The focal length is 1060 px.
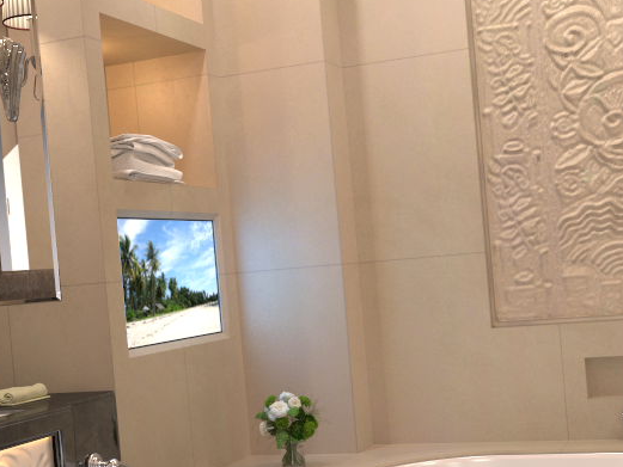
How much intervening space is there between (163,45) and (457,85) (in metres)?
0.92

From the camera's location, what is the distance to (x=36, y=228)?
2.84 m

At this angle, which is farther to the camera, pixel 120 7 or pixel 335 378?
pixel 335 378

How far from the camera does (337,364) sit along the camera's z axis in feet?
11.0

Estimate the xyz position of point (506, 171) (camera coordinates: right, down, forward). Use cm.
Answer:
(61, -19, 331)

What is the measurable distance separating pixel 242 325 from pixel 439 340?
644mm

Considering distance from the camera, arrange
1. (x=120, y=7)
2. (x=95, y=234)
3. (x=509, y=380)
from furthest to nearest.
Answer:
(x=509, y=380)
(x=120, y=7)
(x=95, y=234)

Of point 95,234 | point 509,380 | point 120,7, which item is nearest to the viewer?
point 95,234

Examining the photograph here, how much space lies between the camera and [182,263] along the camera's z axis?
3.19m

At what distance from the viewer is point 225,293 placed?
11.1 feet

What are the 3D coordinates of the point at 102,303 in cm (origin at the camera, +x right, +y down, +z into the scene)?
(-54, 18, 277)

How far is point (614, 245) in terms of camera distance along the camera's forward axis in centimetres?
319

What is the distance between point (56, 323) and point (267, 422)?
0.70 meters

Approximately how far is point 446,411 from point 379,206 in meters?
0.70

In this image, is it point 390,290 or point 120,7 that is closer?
point 120,7

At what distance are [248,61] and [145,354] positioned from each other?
1.07 m

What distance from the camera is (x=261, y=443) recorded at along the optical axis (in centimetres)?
344

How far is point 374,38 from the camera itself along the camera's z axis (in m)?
3.45

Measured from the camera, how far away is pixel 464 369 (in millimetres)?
3335

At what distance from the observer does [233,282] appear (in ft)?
11.3

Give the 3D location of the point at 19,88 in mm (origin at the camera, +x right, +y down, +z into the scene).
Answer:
(-772, -382, 2861)

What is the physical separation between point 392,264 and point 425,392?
1.40ft

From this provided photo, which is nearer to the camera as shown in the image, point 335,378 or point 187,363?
point 187,363
